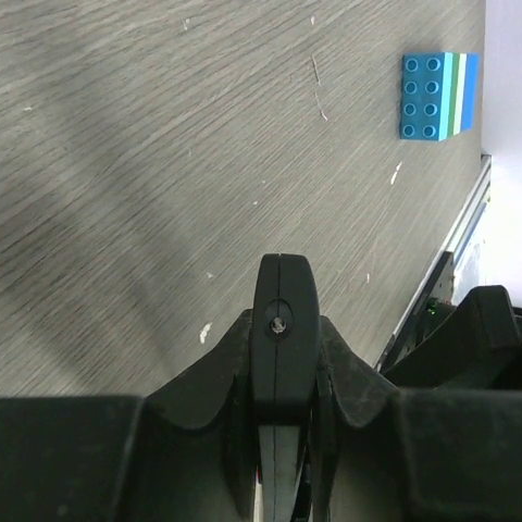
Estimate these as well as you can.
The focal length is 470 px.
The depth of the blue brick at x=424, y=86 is 354 mm.
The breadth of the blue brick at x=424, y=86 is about 35 mm.
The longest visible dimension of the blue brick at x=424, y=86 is 62 mm.
